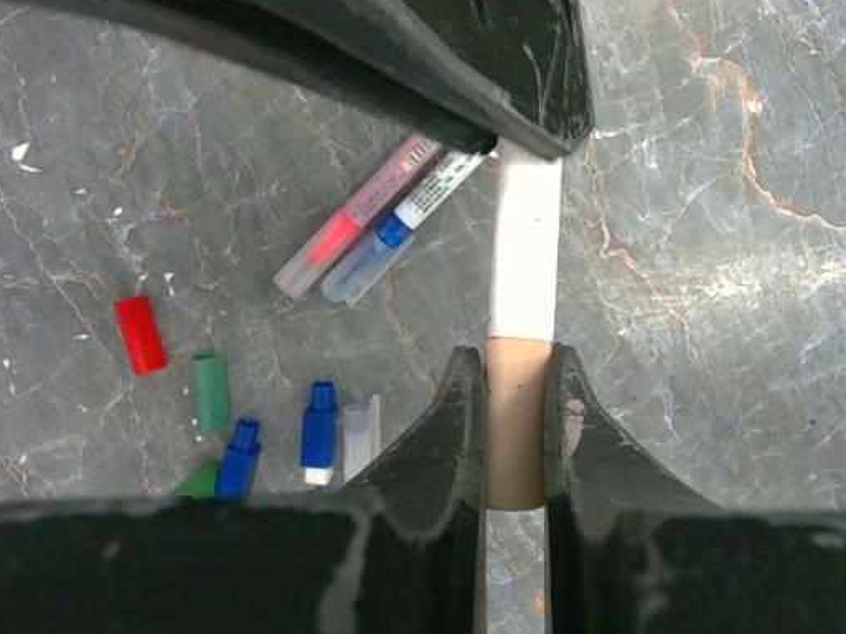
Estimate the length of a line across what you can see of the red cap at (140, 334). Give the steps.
Actual size ≈ 3.0 cm
Edges: (129, 297), (151, 371)
Size in pixels = √((151 - 129)² + (371 - 297)²) = 77 px
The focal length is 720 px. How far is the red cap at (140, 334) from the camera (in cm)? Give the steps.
Distance from the camera = focal length × actual size / size in pixels = 720 × 3.0 / 77 = 28.1 cm
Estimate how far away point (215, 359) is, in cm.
28.2
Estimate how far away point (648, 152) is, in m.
0.29
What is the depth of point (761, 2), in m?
0.28
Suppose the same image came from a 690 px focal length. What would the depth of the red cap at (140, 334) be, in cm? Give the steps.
Distance from the camera = focal length × actual size / size in pixels = 690 × 3.0 / 77 = 26.9 cm
